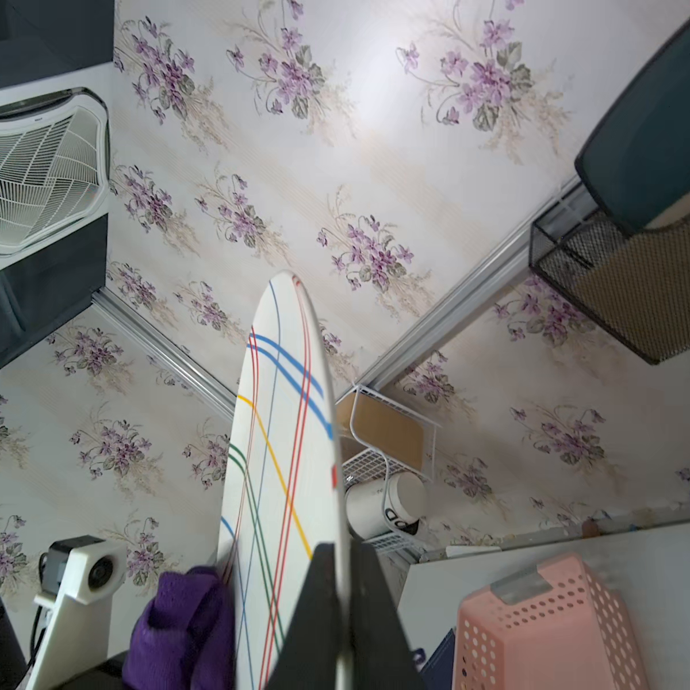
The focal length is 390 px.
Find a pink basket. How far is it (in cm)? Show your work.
Position in the image: (558, 640)
Edge pixels: (457, 621), (629, 621)
Apparent span = 629 - 457 = 172 px
True span: about 21.6 cm
Distance from the camera = focal length * true span / apparent span = 390 * 21.6 / 172 = 49.0 cm
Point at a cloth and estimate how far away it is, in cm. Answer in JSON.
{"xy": [181, 638], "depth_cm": 22.0}
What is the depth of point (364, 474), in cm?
62.7
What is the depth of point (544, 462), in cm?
59.9
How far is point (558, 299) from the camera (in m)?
0.463
